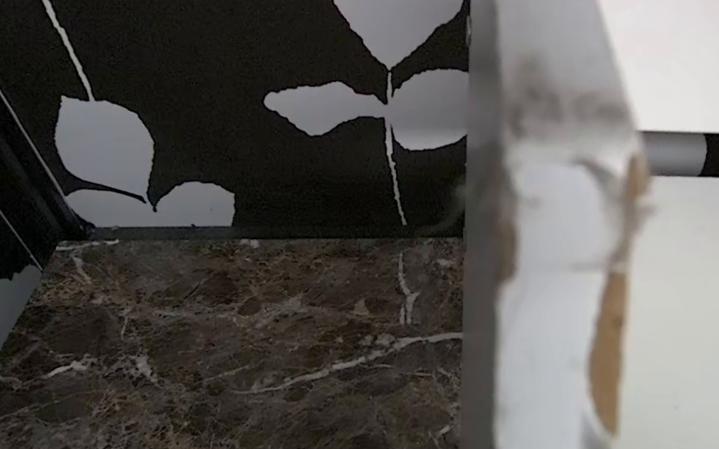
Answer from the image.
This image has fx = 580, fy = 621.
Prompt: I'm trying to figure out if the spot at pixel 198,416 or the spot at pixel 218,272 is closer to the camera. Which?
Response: Pretty sure it's the spot at pixel 198,416.

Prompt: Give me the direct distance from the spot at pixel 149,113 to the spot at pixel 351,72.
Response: Somewhere around 6.3 in.

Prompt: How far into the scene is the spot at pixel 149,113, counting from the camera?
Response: 20.1 in.

